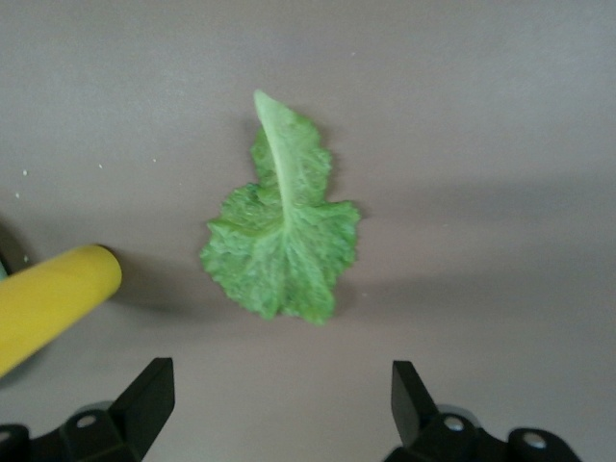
Q: Give me the range from the camera to the surface at 350,418. Report lengths in inches. Tell me briefly.
A: 13.1 inches from the camera.
Q: Give me the range from the camera to the surface at 227,385. Report lengths in inches. Tell me briefly.
A: 13.0 inches from the camera.
Q: Give me the range from the camera to the surface at 332,347. Report lengths in inches. Tell me briefly.
A: 12.5 inches from the camera.
Q: Give me the range from the camera to the surface at 352,37. Report lengths in inches. Tell me briefly.
A: 10.1 inches from the camera.
Q: Give me the range from the camera to the surface at 206,284. Report lengths in inches. Tell me briefly.
A: 12.1 inches from the camera.
Q: Give me the range from the camera to the surface at 523,340. Report lengths in inches. Tell me briefly.
A: 12.2 inches from the camera.
Q: What's the distance from my viewpoint to the surface at 469,130 (inches)? Tell me briefly.
A: Maybe 10.6 inches.
